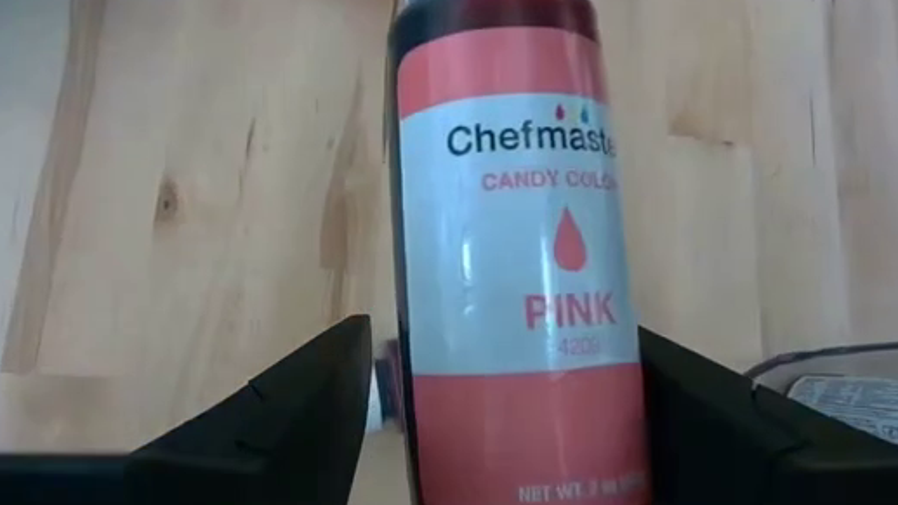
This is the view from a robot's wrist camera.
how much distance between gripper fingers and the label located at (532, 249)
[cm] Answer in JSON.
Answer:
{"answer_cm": 4.2}
